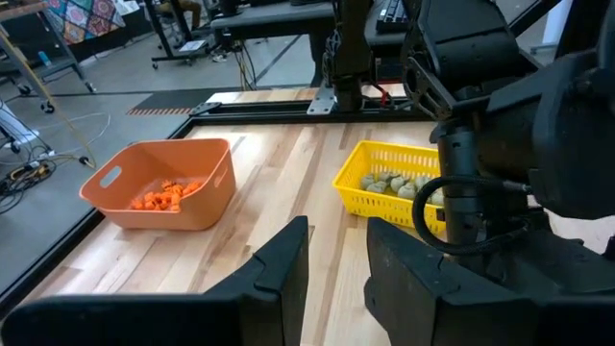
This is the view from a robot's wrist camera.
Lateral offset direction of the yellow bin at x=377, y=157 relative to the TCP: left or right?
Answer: right
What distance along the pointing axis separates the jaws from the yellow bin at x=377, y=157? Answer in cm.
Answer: 35.5
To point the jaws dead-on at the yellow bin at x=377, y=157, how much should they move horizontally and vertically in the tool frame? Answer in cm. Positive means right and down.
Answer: (8.9, 7.8)
